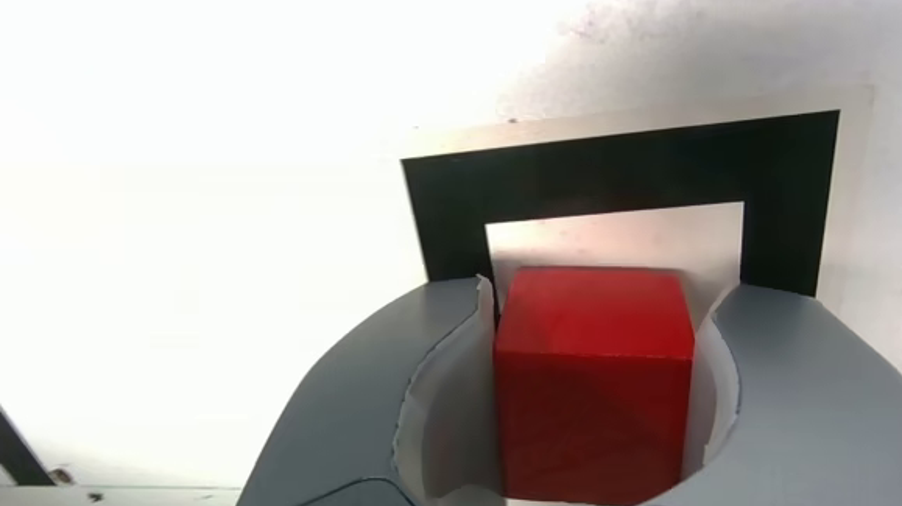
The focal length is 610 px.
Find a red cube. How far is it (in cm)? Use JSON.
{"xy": [594, 343], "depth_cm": 11.9}
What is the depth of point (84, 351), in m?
0.195
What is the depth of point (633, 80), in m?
0.129
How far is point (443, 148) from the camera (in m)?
0.143
